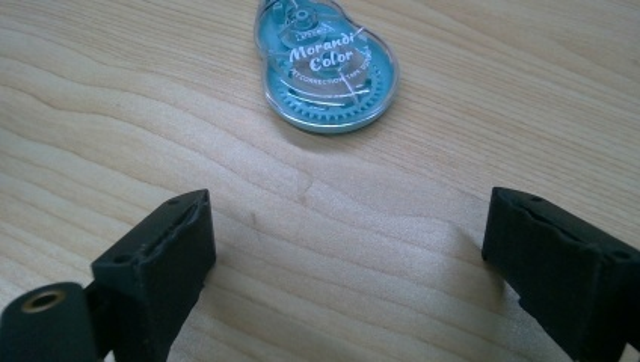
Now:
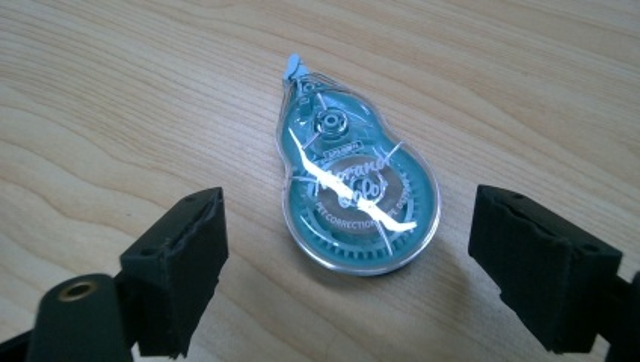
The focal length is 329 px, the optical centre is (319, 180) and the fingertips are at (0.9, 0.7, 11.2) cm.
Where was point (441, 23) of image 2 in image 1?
out of view
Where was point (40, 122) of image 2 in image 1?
[25, 38]
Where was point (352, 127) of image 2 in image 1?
[321, 20]
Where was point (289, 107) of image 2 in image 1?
[264, 10]
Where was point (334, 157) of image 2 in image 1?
[305, 38]
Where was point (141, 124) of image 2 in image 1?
[125, 37]
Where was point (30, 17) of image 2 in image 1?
out of view
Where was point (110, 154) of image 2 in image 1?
[97, 60]
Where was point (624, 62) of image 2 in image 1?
out of view
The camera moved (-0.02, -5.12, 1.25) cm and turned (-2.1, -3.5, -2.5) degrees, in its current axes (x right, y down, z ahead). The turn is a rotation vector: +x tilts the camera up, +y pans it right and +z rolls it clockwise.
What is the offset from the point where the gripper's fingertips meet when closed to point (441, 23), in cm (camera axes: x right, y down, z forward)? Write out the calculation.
Match in image 1: out of view, so can't triangulate
Estimated depth ≈ 16.1 cm
Right of the camera = (x − centre x) × depth ÷ focal length = (441 − 319) × 16.1 ÷ 329 = 6.0 cm
Down from the camera = (y − centre y) × depth ÷ focal length = (23 − 180) × 16.1 ÷ 329 = -7.7 cm
From the fingertips = (right, down, depth) − fingertips = (6.0, -7.7, 16.1) − (0.9, 0.7, 11.2) = (5.1, -8.4, 4.9) cm
Would closing now pinch that exact spot? no
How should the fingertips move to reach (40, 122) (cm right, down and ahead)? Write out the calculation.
Match in image 1: (25, 38)
Lens distortion: small
With the camera's turn undone = (25, 38) rotated by (2.1, 3.5, 2.5) degrees = (61, 19)
Disparity in y = 19 − 122 = -103 px
Pixels from centre = 19 − 180 = -161 px
Depth = (focal length × move down − pixels from centre × move ahead) ÷ disparity = (329 × (-5.12) − (-161) × 1.25) ÷ (-103) = (-1684.48 − (-201.25)) ÷ (-103) = -1483.23 ÷ (-103) = 14.4 cm
Right of the camera ≈ -12.4 cm
Down from the camera ≈ -2.6 cm
From the fingertips = (right, down, depth) − fingertips = (-12.4, -2.6, 14.4) − (0.9, 0.7, 11.2) = (-13.3, -3.3, 3.2) cm
Would closing now pinch that exact spot? no
